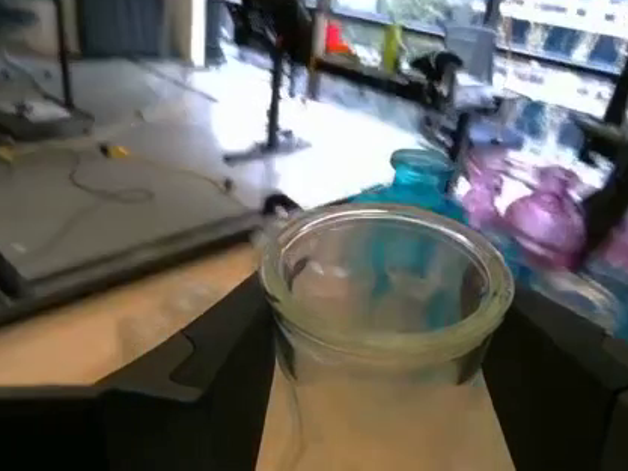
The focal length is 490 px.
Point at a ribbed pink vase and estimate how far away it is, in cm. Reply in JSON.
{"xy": [542, 215], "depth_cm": 35.8}
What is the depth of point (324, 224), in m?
0.112
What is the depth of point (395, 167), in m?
0.347
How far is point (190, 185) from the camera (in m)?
2.799
